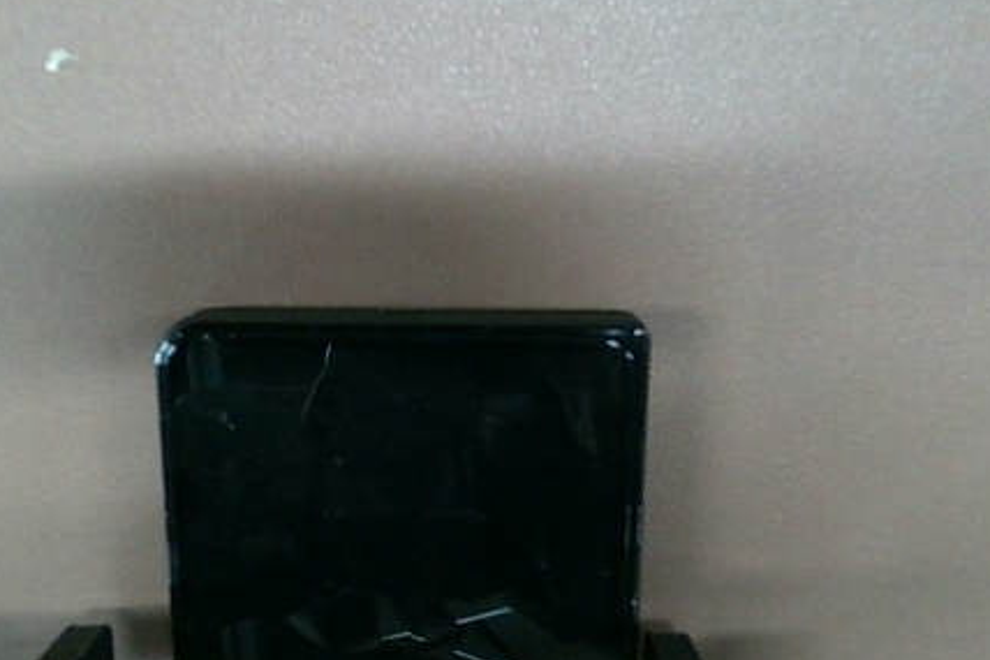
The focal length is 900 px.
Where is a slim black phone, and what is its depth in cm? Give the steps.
Position in the image: (401, 492)
Opposite edges: (172, 583), (637, 583)
Apparent span = 637 - 172 = 465 px
Physical span: about 6.9 cm
Depth = focal length * physical span / apparent span = 900 * 6.9 / 465 = 13.4 cm
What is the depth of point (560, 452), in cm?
12.8
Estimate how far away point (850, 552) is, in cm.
14.3
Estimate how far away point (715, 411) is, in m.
0.14
